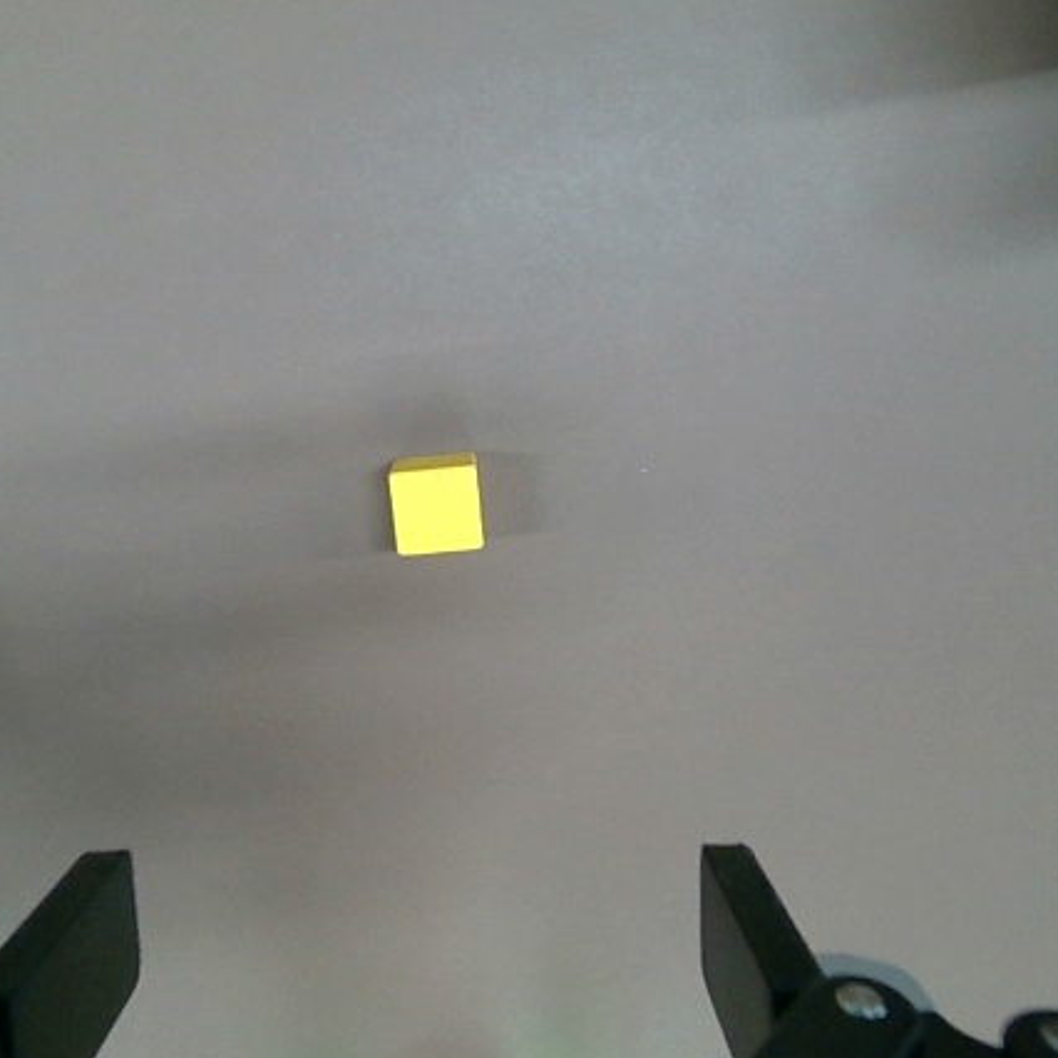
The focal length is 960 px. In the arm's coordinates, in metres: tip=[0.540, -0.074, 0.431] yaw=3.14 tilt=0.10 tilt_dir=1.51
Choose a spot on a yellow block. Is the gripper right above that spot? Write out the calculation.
Yellow block: at (435, 497)
Going straight down, the gripper lands at: (460, 475)
Error right in the picture ≈ -0.014 m
Error up in the picture ≈ -0.012 m
Picture right, in the arm's axes = (cos(yaw), sin(yaw)) = (cos(3.14), sin(3.14)) = (-1.000, 0.002)
Picture up, in the arm's axes = (-sin(yaw), cos(yaw)) = (-0.002, -1.000)
Move = error right × picture right + error up × picture up = -0.014 × (-1.000, 0.002) + (-0.012) × (-0.002, -1.000) = (0.014, 0.012) m
New position = tip + move = (0.540, -0.074) + (0.014, 0.012) = (0.554, -0.062) m
Length of the move = √(0.014² + 0.012²) = 0.018 m
Lined up (within 0.02 m)? 0.018 < 0.02, so yes
